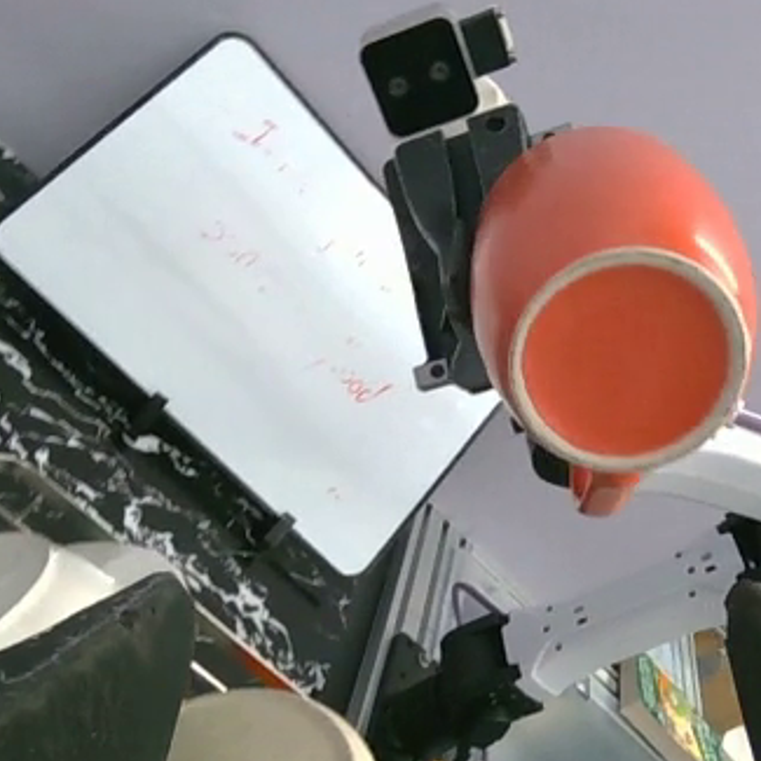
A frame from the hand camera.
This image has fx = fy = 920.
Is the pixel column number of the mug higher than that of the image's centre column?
Yes.
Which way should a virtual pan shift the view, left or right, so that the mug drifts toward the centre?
Right.
